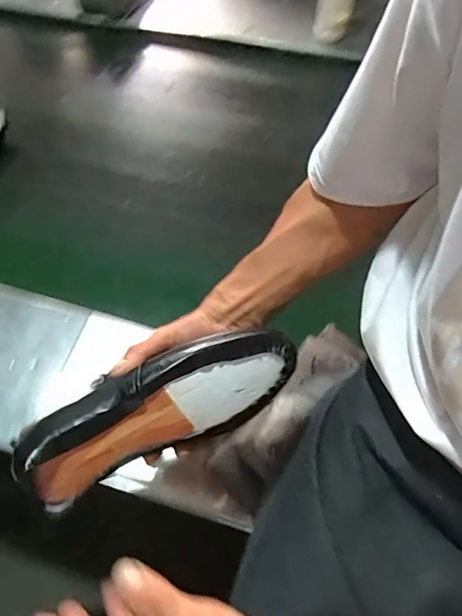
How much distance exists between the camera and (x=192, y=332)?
453 millimetres

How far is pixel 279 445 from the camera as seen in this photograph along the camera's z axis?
20.33 inches

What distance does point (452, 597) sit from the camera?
364mm

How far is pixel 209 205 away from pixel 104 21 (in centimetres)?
62.3

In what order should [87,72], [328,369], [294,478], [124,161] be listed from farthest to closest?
[87,72]
[124,161]
[328,369]
[294,478]

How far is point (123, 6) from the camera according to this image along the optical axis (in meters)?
1.129

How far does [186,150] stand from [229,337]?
658mm

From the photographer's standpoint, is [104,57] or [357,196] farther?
[104,57]

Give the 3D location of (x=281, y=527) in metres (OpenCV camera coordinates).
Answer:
(0.047, 0.211, 0.430)

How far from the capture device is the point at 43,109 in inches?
38.52

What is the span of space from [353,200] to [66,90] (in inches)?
33.04

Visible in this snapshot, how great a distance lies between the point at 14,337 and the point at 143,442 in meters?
0.404

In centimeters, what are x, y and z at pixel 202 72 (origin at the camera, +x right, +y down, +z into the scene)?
(-6.7, -52.4, 106.9)

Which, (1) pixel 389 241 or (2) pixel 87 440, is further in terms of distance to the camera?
(1) pixel 389 241

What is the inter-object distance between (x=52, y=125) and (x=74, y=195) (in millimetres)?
203

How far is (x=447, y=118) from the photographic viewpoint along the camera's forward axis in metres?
0.279

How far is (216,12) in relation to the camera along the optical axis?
45.50 inches

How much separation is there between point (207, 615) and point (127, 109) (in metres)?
1.004

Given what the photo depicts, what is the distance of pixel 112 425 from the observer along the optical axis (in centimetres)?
36.6

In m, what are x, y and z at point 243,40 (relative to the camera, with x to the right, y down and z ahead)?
(0.026, -0.623, 1.133)

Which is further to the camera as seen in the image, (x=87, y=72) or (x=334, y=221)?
(x=87, y=72)

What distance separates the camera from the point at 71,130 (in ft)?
3.199

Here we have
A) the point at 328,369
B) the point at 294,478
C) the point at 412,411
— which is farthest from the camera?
the point at 328,369
